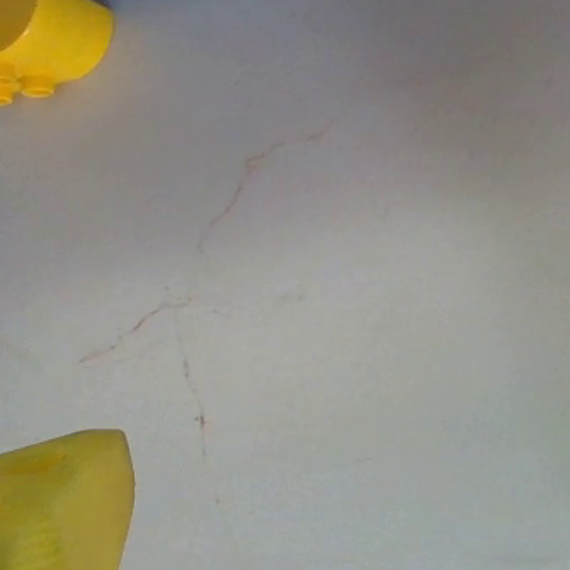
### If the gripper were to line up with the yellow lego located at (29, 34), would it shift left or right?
left

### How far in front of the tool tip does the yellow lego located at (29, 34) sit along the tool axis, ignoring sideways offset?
114 mm

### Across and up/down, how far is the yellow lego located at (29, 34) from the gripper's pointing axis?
left: 89 mm, then up: 38 mm

